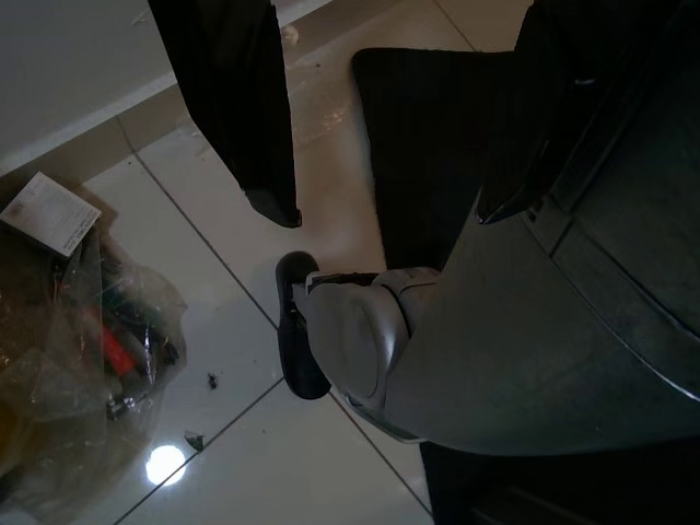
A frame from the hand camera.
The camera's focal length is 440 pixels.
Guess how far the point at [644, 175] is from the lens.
9.2 centimeters

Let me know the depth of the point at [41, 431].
38.0 centimeters

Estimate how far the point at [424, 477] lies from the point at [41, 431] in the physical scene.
46.2 centimeters

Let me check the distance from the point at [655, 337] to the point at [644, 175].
4.3 centimeters

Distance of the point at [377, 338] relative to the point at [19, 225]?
39.2 centimeters

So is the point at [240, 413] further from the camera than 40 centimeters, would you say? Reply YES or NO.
YES

